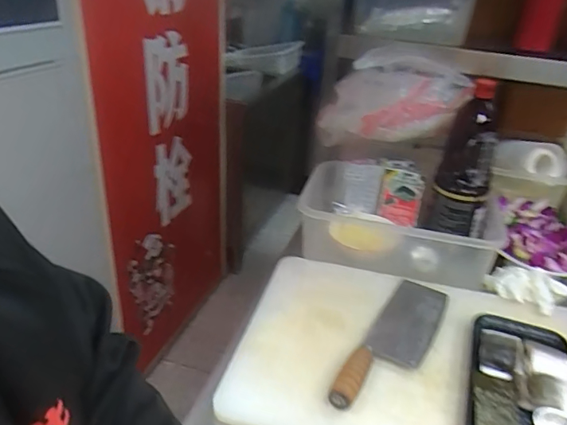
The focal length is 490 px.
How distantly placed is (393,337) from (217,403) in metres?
0.26

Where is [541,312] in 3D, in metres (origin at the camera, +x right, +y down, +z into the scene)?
(0.401, 0.155, 0.738)

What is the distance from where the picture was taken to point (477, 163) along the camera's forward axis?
2.665 feet

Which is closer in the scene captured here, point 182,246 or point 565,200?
point 565,200

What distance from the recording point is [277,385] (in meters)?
0.61

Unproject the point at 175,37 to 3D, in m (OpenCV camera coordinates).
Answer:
(-0.308, -0.503, 1.410)

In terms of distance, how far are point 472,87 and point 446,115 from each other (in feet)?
0.21

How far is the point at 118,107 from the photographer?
4.551 feet

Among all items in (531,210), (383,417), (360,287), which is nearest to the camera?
(383,417)

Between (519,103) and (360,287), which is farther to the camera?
(519,103)

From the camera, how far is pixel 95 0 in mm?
1173

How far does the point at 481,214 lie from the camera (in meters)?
0.86

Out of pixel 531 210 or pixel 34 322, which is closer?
pixel 34 322

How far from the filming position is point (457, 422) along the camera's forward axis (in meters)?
0.56

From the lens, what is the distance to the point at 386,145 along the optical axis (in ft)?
2.98

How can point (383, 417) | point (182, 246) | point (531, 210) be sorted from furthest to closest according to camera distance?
point (182, 246)
point (531, 210)
point (383, 417)

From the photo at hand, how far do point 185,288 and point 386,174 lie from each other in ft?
4.35

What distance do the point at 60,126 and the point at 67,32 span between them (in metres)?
0.20

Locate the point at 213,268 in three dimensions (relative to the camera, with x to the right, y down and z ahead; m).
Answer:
(-0.298, 0.241, 2.102)

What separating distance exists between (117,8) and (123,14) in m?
0.02

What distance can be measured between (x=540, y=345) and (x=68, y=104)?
3.290 ft

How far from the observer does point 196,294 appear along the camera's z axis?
2034mm

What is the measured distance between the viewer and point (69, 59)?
1041mm
